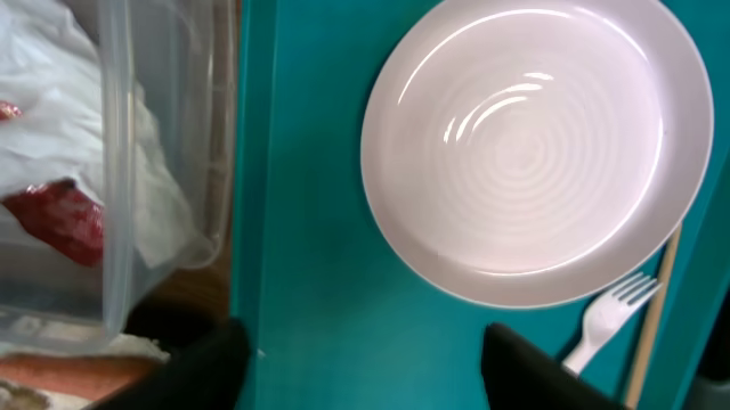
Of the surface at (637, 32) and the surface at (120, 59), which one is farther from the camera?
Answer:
The surface at (637, 32).
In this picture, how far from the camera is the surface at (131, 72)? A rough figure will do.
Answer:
136 mm.
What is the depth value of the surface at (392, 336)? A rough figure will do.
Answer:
260 mm.
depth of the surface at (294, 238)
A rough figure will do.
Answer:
249 mm.
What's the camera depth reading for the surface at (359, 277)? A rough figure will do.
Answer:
252 mm.
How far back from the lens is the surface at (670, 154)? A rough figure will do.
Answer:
206 mm.
